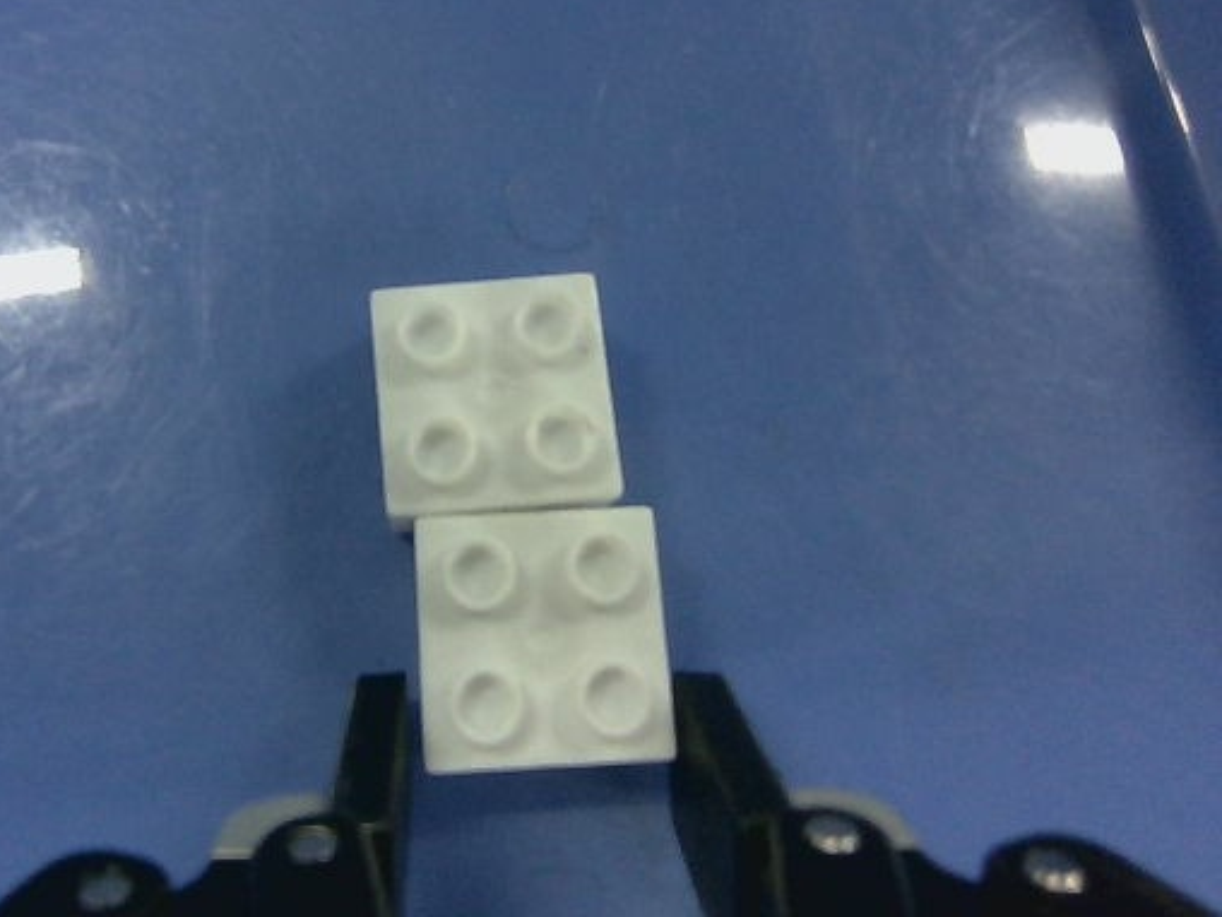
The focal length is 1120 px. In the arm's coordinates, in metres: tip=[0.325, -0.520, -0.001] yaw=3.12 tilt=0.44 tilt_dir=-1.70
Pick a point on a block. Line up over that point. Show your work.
Block: pixel (544, 670)
Spot straight below the gripper: (539, 742)
Error right in the image ≈ -0.001 m
Error up in the image ≈ 0.009 m
Image right, in the arm's axes = (cos(yaw), sin(yaw)) = (cos(3.12), sin(3.12)) = (-1.000, 0.022)
Image up, in the arm's axes = (-sin(yaw), cos(yaw)) = (-0.022, -1.000)
Move = error right × image right + error up × image up = -0.001 × (-1.000, 0.022) + 0.009 × (-0.022, -1.000) = (0.001, -0.009) m
New position = tip + move = (0.325, -0.520) + (0.001, -0.009) = (0.326, -0.529) m
Length of the move = √(0.001² + (-0.009)²) = 0.009 m
Lined up before the move (within 0.02 m)? 0.009 < 0.02, so yes
